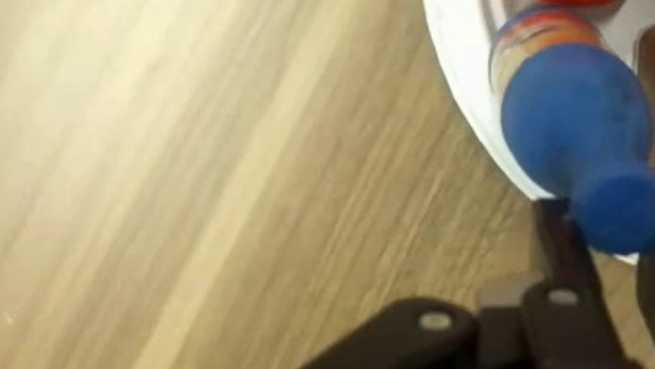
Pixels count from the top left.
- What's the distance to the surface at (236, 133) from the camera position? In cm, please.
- The surface at (236, 133) sits about 29 cm away.
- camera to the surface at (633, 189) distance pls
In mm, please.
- 147 mm or so.
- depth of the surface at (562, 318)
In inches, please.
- Its depth is about 5 in.
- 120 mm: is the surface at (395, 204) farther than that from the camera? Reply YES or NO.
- YES
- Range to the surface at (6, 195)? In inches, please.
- 12 in, roughly.
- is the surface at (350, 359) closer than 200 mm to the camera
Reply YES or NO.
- YES
